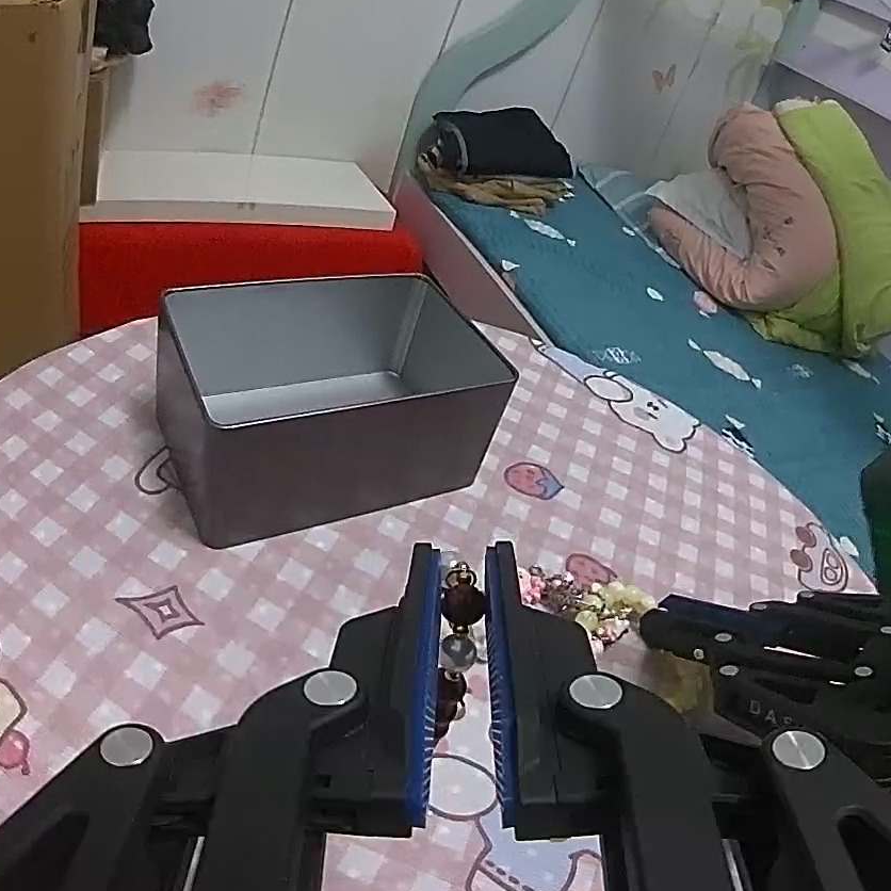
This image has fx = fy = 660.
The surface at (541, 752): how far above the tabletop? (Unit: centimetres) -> 15.6 centimeters
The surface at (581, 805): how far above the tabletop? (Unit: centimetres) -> 15.7 centimeters
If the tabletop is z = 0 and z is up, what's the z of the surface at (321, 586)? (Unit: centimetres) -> 0.0 centimeters
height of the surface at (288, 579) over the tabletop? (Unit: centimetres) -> 0.0 centimeters
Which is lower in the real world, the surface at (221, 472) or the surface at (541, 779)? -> The surface at (221, 472)
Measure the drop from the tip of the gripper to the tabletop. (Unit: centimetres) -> 12.6 centimeters
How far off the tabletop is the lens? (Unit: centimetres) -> 22.8 centimeters
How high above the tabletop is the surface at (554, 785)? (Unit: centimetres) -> 15.7 centimeters
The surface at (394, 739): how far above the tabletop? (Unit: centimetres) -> 14.9 centimeters
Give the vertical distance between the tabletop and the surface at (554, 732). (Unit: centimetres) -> 15.6 centimeters
